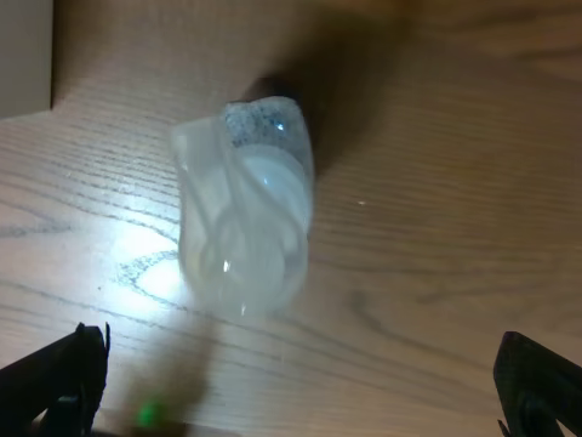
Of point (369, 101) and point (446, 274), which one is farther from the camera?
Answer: It's point (446, 274).
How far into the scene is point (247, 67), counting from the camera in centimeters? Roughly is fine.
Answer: 24 centimeters from the camera.
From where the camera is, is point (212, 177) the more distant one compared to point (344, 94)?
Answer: no
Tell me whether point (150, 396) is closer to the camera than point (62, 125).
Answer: no
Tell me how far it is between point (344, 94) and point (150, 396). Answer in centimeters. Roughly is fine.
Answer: roughly 29 centimeters
